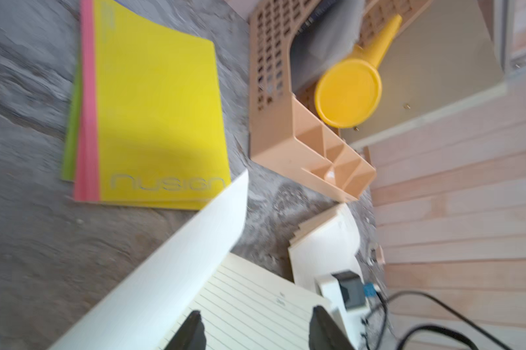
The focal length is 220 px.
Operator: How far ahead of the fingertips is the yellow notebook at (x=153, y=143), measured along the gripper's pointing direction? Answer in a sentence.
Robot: The gripper's remaining advance to be level with the yellow notebook at (x=153, y=143) is 164 mm.
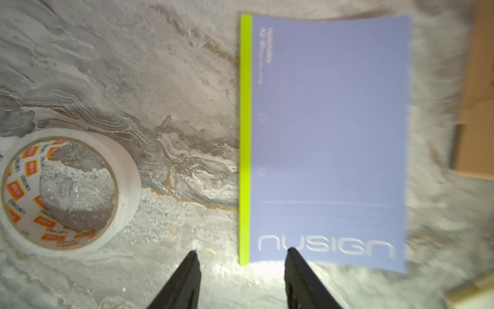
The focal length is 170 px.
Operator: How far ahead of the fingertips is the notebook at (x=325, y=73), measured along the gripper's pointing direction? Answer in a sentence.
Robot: The gripper's remaining advance to be level with the notebook at (x=325, y=73) is 121 mm.
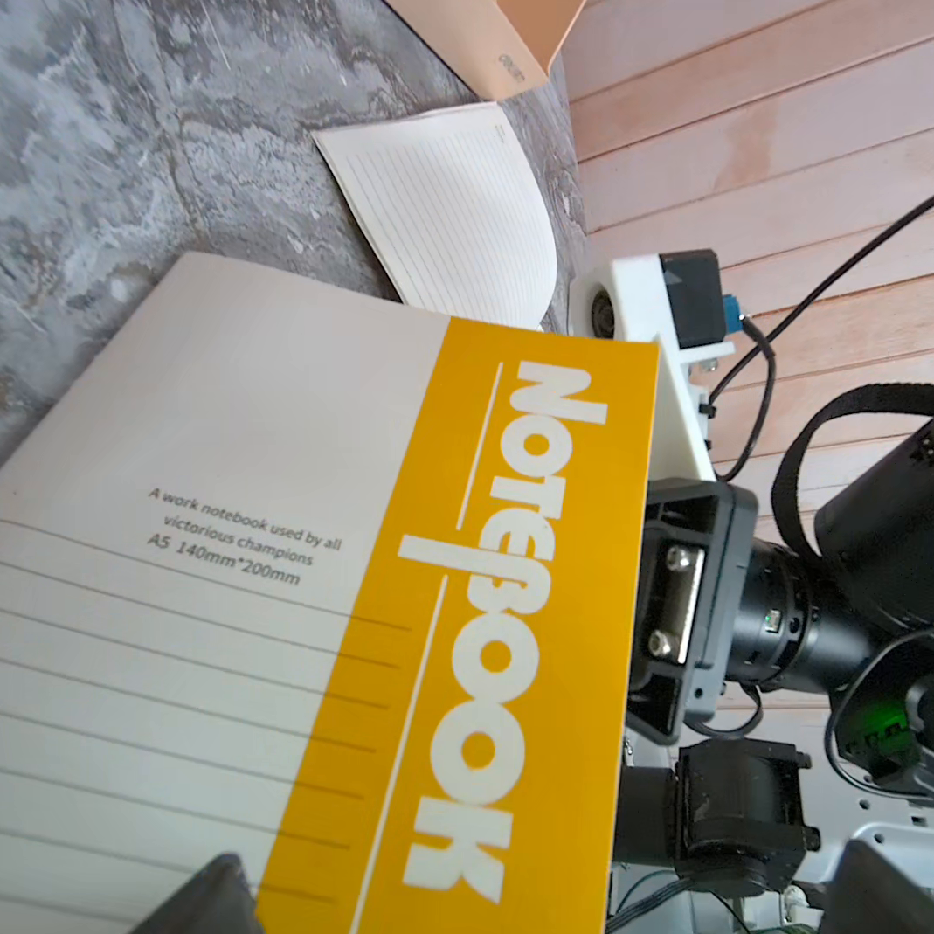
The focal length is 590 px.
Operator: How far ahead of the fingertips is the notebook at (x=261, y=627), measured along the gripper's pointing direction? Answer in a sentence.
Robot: The gripper's remaining advance to be level with the notebook at (x=261, y=627) is 39 mm.
